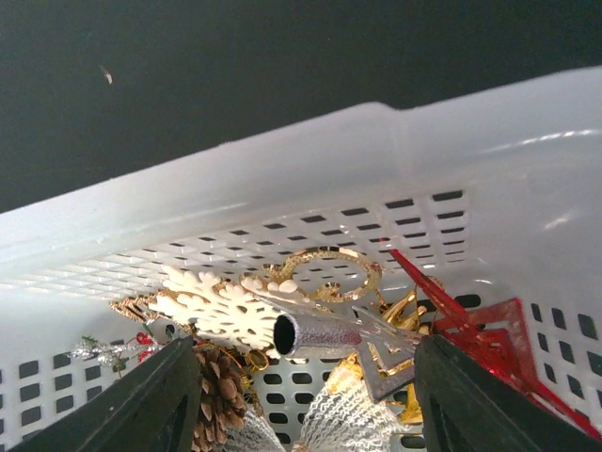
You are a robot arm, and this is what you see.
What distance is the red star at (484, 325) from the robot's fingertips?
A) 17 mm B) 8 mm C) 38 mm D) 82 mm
D
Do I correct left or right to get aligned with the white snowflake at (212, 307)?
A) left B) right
A
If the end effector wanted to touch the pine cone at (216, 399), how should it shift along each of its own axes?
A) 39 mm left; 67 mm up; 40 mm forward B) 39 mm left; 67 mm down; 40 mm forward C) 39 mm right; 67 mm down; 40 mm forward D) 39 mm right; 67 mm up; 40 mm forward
B
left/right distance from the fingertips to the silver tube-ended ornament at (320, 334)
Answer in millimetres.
4 mm right
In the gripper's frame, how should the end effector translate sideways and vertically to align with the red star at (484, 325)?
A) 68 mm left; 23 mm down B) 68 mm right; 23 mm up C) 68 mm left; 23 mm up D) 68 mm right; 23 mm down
D
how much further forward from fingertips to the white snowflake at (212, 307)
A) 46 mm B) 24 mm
A
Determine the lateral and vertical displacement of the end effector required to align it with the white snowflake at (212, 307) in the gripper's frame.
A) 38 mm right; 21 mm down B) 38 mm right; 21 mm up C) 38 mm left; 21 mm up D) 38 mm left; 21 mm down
D
